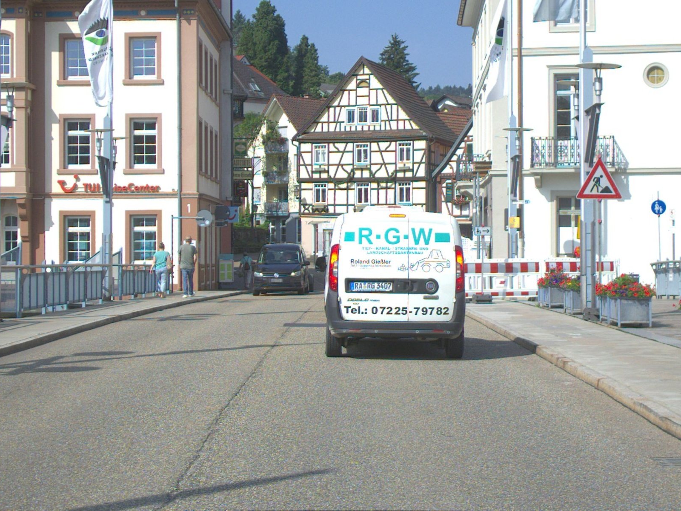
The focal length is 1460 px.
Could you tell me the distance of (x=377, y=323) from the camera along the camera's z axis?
1776 cm

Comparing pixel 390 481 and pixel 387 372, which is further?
pixel 387 372

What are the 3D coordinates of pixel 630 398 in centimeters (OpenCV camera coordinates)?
(267, 131, 1344)

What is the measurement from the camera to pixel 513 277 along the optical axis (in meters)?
43.0

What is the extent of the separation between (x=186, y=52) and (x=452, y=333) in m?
36.9

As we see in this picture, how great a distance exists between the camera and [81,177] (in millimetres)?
53234

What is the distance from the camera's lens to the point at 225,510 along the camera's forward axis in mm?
8073

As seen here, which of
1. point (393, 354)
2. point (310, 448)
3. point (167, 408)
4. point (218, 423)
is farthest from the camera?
point (393, 354)

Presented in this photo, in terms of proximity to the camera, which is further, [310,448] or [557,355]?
[557,355]

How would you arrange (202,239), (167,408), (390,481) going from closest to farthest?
(390,481)
(167,408)
(202,239)

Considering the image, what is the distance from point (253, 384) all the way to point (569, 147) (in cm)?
2914

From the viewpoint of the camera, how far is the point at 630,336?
2131 centimetres

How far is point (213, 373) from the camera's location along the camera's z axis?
53.3 ft

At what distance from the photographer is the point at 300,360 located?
1796cm

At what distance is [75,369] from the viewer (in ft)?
55.5

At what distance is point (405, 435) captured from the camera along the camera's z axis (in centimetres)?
1125

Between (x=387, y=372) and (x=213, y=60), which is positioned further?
(x=213, y=60)

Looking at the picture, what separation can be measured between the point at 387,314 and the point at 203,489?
913 cm

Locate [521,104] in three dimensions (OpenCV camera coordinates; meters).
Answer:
(4.80, -3.98, 38.77)

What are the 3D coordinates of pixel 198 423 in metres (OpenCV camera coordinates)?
(-1.16, 1.36, 11.92)

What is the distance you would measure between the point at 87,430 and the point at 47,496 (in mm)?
2922

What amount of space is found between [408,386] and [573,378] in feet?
6.82

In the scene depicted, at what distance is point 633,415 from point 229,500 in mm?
5206
